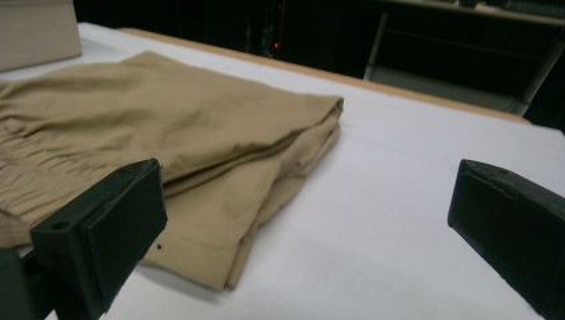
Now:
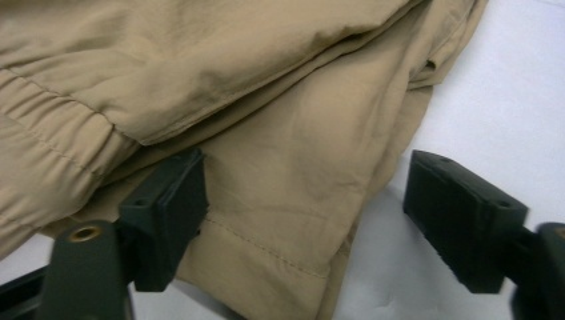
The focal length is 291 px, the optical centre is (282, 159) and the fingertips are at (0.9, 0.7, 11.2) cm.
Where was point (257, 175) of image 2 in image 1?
[201, 213]
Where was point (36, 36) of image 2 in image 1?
[79, 143]
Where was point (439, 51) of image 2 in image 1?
[303, 157]
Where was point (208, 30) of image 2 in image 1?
[179, 145]
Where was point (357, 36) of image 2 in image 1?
[261, 150]
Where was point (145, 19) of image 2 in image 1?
[144, 138]
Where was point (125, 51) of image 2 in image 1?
[130, 153]
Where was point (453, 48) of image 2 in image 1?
[312, 157]
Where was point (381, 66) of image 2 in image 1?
[272, 163]
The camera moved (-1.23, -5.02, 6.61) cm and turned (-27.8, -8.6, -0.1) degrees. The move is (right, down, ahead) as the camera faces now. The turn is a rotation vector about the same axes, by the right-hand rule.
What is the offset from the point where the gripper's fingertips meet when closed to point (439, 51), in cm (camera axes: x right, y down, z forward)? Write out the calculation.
Match in image 1: (303, 157)
Lens distortion: small
Corrected for the turn = (303, 157) rotated by (27.8, 8.6, 0.1) degrees = (355, 1)
Disparity in x = 355 − 439 = -84 px
Pixels from centre = 355 − 282 = 73 px
Depth = (focal length × move right − pixels from centre × move ahead) ÷ disparity = (291 × (-1.23) − 73 × 6.61) ÷ (-84) = (-357.93 − 482.53) ÷ (-84) = -840.46 ÷ (-84) = 10.0 cm
Right of the camera = (x − centre x) × depth ÷ focal length = (439 − 282) × 10.0 ÷ 291 = 5.4 cm
Down from the camera = (y − centre y) × depth ÷ focal length = (51 − 159) × 10.0 ÷ 291 = -3.7 cm
From the fingertips = (right, down, depth) − fingertips = (5.4, -3.7, 10.0) − (0.9, 0.7, 11.2) = (4.5, -4.4, -1.2) cm
Between the fingers? no
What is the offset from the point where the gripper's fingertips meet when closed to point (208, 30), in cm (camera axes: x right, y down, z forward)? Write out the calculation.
Match in image 1: (179, 145)
Lens distortion: small, but there's too little parallax to triangulate reliably
Depth ≈ 12.4 cm
Right of the camera = (x − centre x) × depth ÷ focal length = (208 − 282) × 12.4 ÷ 291 = -3.2 cm
Down from the camera = (y − centre y) × depth ÷ focal length = (30 − 159) × 12.4 ÷ 291 = -5.5 cm
From the fingertips = (right, down, depth) − fingertips = (-3.2, -5.5, 12.4) − (0.9, 0.7, 11.2) = (-4.1, -6.2, 1.2) cm
Between the fingers? no
